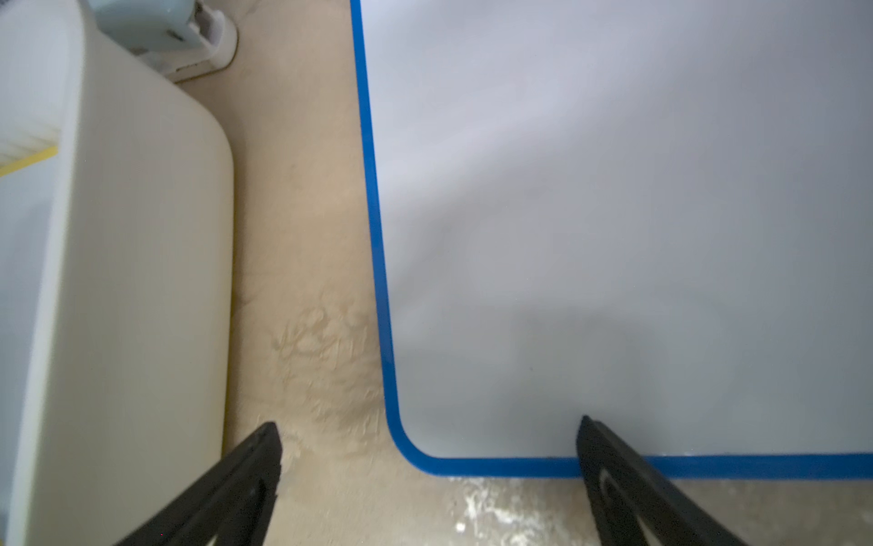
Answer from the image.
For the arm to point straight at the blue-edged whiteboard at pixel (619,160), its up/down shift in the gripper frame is 3 in up.
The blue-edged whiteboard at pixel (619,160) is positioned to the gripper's right.
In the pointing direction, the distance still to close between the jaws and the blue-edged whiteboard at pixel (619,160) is 2 in.
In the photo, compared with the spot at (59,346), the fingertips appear lower.
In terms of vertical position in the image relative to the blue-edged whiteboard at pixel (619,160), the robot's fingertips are further down.
